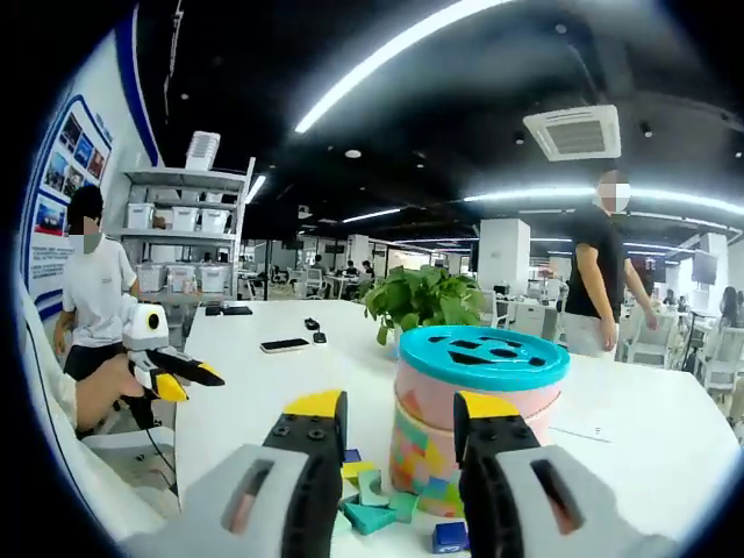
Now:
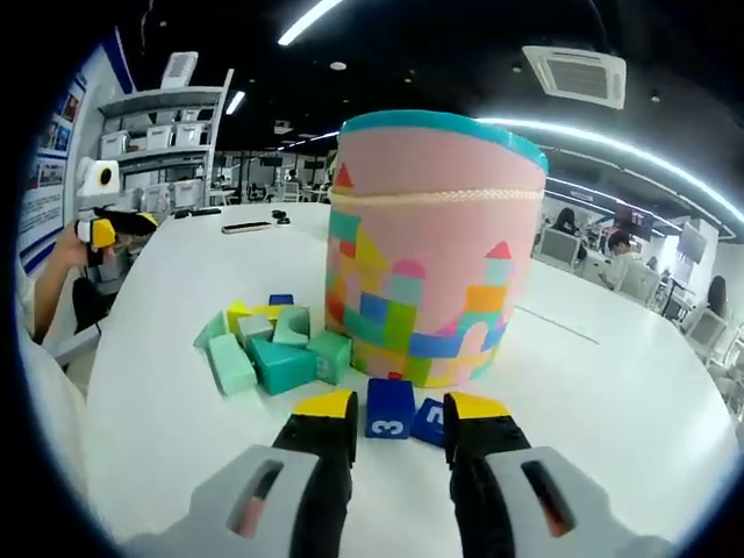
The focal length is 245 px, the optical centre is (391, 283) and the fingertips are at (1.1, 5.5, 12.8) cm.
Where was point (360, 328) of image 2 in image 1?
[425, 489]
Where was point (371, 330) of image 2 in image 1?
[433, 491]
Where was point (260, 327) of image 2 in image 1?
[349, 491]
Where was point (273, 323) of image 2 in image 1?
[356, 485]
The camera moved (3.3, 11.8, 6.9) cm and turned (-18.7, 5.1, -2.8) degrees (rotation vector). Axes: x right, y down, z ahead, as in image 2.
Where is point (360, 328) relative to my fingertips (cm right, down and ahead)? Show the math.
Match in image 1: (425, 489)
Lens distortion: too large to triangulate
Depth by eye ≈ 18.5 cm
Right of the camera = (x − centre x) × depth ÷ focal length = (360 − 391) × 18.5 ÷ 245 = -2.3 cm
Down from the camera = (y − centre y) × depth ÷ focal length = (328 − 283) × 18.5 ÷ 245 = 3.4 cm
Offset = (right, down, depth) − fingertips = (-2.3, 3.4, 18.5) − (1.1, 5.5, 12.8) = (-3.4, -2.1, 5.7) cm
Between the fingers? no
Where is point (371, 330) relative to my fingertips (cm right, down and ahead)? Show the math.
Match in image 1: (433, 491)
Lens distortion: too large to triangulate
Depth by eye ≈ 18.0 cm
Right of the camera = (x − centre x) × depth ÷ focal length = (371 − 391) × 18.0 ÷ 245 = -1.5 cm
Down from the camera = (y − centre y) × depth ÷ focal length = (330 − 283) × 18.0 ÷ 245 = 3.5 cm
Offset = (right, down, depth) − fingertips = (-1.5, 3.5, 18.0) − (1.1, 5.5, 12.8) = (-2.6, -2.0, 5.2) cm
Between the fingers? no
